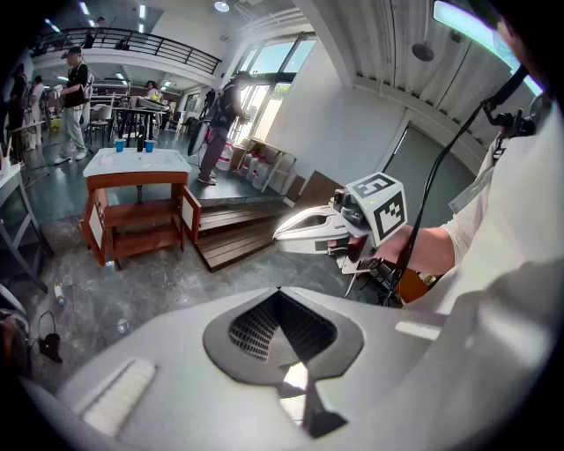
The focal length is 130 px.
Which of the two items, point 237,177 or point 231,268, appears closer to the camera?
point 231,268

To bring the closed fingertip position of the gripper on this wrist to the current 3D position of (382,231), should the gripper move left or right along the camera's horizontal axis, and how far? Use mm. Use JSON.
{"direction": "right", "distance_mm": 133}

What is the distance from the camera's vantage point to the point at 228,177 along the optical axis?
2.19 meters

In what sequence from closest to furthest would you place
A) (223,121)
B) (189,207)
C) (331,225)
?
1. (331,225)
2. (189,207)
3. (223,121)

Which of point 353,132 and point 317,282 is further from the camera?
point 353,132

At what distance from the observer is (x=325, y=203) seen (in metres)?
2.28

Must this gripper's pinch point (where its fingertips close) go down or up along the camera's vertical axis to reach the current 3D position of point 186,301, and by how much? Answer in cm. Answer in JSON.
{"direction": "down", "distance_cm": 50.1}

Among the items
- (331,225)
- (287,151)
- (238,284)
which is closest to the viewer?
(331,225)

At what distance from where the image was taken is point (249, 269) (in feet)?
4.15

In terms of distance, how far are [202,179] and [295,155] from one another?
5.802ft

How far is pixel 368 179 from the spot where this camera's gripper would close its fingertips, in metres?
0.20

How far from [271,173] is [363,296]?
7.711ft

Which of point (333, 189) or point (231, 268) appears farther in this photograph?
point (333, 189)

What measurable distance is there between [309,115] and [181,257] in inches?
119.25

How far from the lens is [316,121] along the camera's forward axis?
2.09 m

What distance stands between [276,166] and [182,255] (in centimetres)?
175.4

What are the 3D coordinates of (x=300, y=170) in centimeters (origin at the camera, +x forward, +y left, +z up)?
(245.2, -39.9, 104.5)

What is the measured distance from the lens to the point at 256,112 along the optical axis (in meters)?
3.21

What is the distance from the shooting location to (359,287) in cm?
174.3

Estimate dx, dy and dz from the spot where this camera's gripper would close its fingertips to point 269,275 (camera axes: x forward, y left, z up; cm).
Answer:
(119.4, 11.2, -46.9)

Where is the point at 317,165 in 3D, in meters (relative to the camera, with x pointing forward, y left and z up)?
(2.263, -0.699, 1.083)

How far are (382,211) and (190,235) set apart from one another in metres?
0.95

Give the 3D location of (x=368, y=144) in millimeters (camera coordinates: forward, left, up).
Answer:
(1748, -1464, 1304)

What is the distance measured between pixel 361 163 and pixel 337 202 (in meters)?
2.30

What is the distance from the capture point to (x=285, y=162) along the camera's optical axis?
2.28 metres

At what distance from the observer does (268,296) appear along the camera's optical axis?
0.09 meters

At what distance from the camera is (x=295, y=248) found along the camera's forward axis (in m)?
0.19
